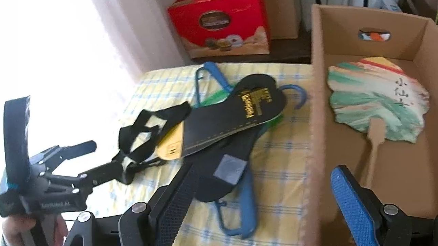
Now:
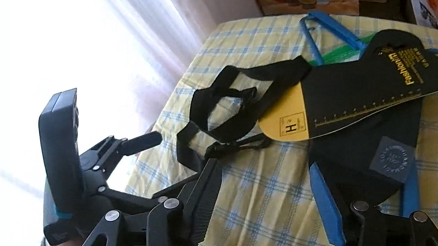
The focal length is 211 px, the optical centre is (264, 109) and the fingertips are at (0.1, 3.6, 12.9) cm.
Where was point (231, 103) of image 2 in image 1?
[145, 136]
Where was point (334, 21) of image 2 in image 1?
[218, 71]
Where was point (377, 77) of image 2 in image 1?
[230, 113]
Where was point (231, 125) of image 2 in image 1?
[141, 151]
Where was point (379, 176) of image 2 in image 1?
[219, 180]
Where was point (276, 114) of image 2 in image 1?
[166, 143]
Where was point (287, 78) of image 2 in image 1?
[175, 118]
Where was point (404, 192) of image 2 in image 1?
[240, 192]
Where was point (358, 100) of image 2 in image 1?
[213, 130]
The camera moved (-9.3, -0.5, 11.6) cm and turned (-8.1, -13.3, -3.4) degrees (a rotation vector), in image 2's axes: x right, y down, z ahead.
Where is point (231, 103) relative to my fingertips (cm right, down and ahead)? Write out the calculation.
Match in image 1: (145, 136)
Lens distortion: too large to triangulate
Depth by eye ≈ 27.7 cm
Right of the camera = (x − centre x) × depth ÷ focal length = (231 − 264) × 27.7 ÷ 211 = -4.3 cm
Down from the camera = (y − centre y) × depth ÷ focal length = (103 − 109) × 27.7 ÷ 211 = -0.8 cm
Offset = (right, down, depth) − fingertips = (-4.3, -0.8, 27.7) − (0.1, 3.6, 12.9) = (-4.4, -4.4, 14.8) cm
Is that point where the fingertips would close? no
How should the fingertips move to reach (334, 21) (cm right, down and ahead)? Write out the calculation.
Match in image 1: (218, 71)
Lens distortion: too large to triangulate
Depth by eye ≈ 27.5 cm
Right of the camera ≈ 10.0 cm
Down from the camera ≈ -12.7 cm
Offset = (right, down, depth) − fingertips = (10.0, -12.7, 27.5) − (0.1, 3.6, 12.9) = (9.9, -16.3, 14.6) cm
Is that point where the fingertips would close? no
